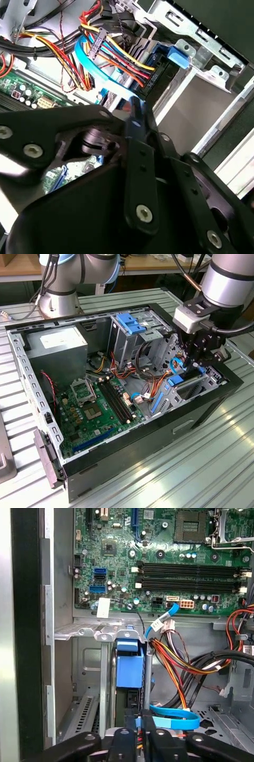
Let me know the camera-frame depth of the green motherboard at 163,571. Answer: 28.9 cm
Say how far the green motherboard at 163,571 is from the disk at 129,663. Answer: 17.0 cm
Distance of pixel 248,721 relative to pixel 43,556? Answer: 31.3 cm
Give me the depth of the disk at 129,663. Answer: 16.9 cm
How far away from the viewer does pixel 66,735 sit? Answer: 21.8 cm
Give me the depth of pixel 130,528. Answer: 28.6 cm
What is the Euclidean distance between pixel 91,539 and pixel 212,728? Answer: 30.6 cm
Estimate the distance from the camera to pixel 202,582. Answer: 29.2 cm
